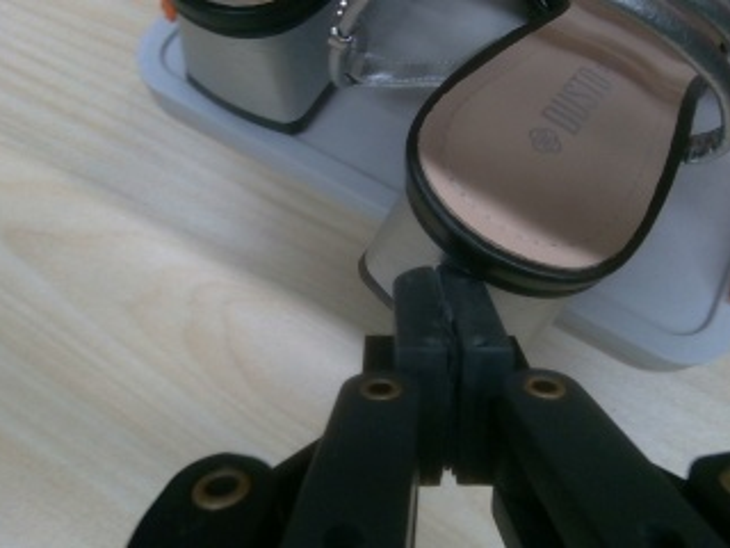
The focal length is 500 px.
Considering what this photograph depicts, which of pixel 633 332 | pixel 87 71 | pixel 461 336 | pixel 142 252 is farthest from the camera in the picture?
pixel 87 71

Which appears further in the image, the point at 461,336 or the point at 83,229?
the point at 83,229

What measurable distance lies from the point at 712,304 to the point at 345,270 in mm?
124

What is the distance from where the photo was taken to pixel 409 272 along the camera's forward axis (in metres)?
0.103

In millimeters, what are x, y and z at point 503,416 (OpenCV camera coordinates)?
(20, 21, 70)

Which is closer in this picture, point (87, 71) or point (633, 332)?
point (633, 332)

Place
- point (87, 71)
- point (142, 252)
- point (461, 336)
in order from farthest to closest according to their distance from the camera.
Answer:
point (87, 71) > point (142, 252) > point (461, 336)

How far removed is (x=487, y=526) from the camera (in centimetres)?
14.9

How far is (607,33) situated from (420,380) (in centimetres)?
11.2

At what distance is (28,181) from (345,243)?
123mm

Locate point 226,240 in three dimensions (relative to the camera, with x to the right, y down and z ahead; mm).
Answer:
(-49, -12, 181)

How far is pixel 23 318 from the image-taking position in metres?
0.175

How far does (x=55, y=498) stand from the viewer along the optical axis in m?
0.156

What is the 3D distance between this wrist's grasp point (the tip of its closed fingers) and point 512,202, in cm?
3.2

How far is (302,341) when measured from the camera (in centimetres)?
16.9

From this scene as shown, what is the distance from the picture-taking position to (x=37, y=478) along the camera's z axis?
159 millimetres

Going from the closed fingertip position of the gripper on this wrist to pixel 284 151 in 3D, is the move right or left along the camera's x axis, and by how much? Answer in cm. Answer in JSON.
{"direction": "left", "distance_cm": 4.3}

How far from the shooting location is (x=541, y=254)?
0.295 feet

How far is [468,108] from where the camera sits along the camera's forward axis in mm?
103

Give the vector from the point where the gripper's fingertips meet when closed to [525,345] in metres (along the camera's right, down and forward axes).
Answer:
(0.029, 0.011, 0.021)

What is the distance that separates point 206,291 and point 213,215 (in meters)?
0.029

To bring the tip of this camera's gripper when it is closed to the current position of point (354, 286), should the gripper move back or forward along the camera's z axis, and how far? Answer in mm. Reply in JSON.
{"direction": "forward", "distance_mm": 62}

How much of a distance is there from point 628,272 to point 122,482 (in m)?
0.177

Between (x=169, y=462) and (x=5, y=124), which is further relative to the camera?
(x=5, y=124)

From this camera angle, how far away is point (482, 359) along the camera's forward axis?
0.253 ft

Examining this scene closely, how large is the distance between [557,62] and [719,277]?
3.92 inches

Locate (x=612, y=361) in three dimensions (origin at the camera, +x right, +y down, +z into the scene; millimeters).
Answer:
(84, 30, 163)
